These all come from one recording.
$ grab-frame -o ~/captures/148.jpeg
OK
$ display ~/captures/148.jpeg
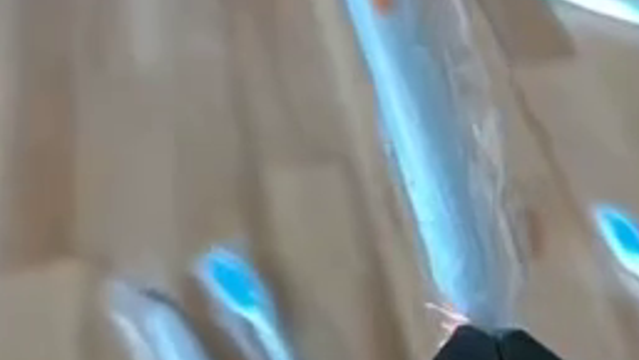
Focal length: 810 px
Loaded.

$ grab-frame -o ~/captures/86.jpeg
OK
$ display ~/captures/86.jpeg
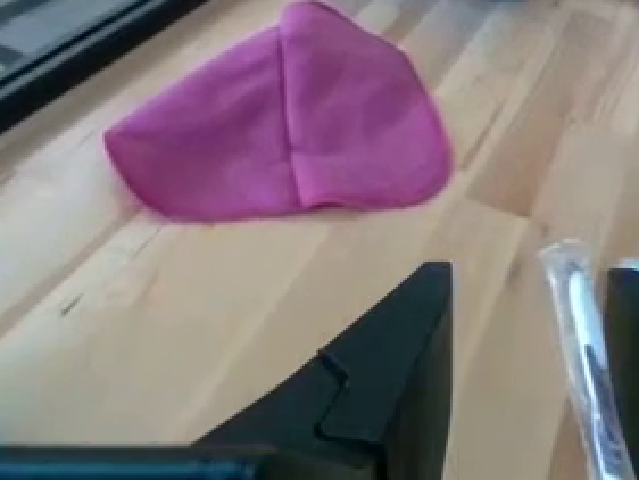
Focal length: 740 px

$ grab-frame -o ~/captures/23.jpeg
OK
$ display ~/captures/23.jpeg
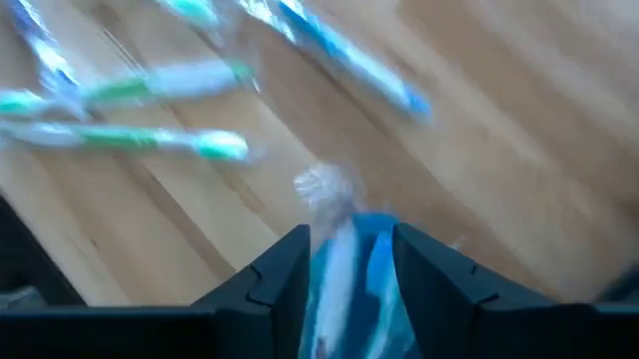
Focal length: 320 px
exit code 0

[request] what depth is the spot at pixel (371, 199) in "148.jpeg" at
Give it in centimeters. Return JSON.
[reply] {"value_cm": 37.6}
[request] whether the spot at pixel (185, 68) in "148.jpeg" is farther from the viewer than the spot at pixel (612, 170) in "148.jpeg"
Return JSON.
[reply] {"value": true}
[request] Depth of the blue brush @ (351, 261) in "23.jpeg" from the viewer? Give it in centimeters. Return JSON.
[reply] {"value_cm": 19.3}
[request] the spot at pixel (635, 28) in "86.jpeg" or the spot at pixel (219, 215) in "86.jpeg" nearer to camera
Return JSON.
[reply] {"value": "spot at pixel (219, 215) in \"86.jpeg\""}
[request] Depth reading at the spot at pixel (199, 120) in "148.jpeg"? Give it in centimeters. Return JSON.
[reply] {"value_cm": 41.7}
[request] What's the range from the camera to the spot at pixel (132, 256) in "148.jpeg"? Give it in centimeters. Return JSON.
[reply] {"value_cm": 36.6}
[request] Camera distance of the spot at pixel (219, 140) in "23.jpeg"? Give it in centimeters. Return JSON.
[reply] {"value_cm": 20.7}
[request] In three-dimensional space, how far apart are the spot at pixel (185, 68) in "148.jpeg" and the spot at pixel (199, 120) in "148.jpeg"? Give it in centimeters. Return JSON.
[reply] {"value_cm": 4.0}
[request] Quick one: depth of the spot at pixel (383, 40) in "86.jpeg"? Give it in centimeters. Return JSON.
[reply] {"value_cm": 52.7}
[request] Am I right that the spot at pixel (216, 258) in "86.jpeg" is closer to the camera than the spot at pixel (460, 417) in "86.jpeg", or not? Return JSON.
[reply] {"value": false}
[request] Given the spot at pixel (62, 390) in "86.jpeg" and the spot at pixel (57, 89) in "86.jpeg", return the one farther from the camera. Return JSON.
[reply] {"value": "spot at pixel (57, 89) in \"86.jpeg\""}
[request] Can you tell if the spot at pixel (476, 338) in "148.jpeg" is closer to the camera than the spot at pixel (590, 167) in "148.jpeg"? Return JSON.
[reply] {"value": true}
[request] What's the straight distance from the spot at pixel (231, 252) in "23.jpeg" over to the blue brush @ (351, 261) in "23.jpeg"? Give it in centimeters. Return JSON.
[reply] {"value_cm": 7.8}
